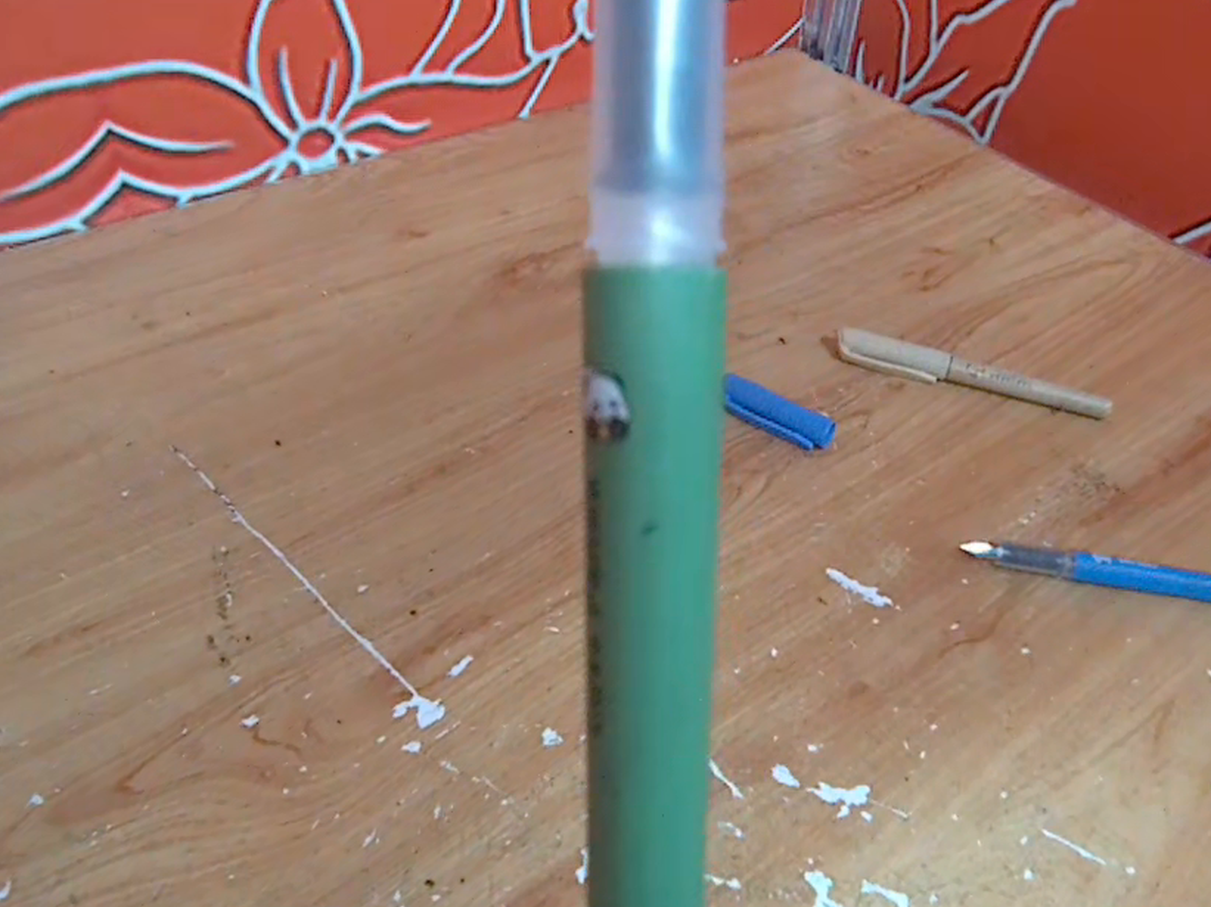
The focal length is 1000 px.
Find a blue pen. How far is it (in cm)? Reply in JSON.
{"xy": [1089, 568], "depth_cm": 40.9}
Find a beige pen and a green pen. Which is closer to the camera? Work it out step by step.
Beige pen: at (882, 353), depth ≈ 50.6 cm
Green pen: at (657, 298), depth ≈ 8.1 cm
Depths: 8.1 < 50.6
Closer to the camera: green pen
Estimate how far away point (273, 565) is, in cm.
38.6
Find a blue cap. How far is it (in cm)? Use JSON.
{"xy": [804, 426], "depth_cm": 45.7}
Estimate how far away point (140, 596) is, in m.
0.370
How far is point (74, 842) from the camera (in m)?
0.302
